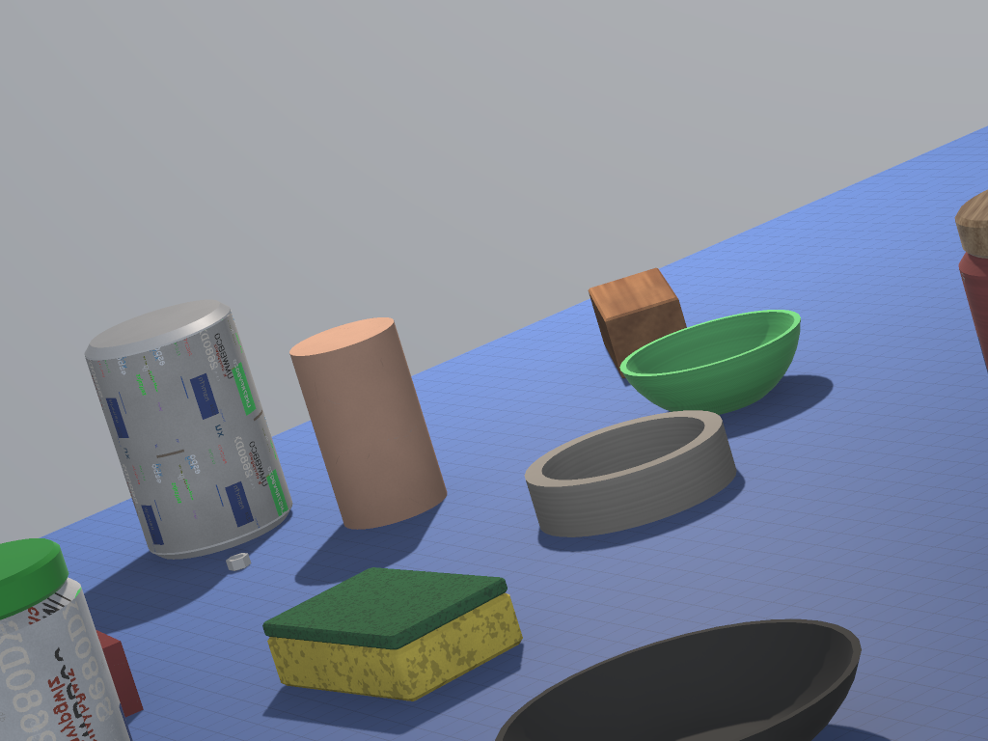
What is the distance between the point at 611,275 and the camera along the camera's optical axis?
13.993ft

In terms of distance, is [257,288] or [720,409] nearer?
[720,409]

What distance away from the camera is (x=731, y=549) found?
5.159 ft

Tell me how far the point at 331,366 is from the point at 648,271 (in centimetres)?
28.0

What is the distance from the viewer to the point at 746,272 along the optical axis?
2.064 m

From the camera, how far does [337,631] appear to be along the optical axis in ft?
4.995

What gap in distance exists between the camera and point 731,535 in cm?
159.1

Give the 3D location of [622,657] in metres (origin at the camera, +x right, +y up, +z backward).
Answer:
(0.047, -0.105, -1.380)

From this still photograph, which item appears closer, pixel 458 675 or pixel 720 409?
pixel 458 675

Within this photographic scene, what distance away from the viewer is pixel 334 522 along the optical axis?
71.14 inches

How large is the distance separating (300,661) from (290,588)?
0.167m

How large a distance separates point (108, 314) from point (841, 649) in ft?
10.391

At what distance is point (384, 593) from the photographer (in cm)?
155.4

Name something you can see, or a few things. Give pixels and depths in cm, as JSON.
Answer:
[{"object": "block", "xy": [635, 313], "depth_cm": 190.5}]

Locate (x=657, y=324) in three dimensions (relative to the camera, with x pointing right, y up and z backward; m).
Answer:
(0.083, 0.023, -1.907)

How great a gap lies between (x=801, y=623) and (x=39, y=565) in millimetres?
315

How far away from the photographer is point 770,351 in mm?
1766

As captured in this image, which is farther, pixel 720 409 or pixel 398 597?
pixel 720 409
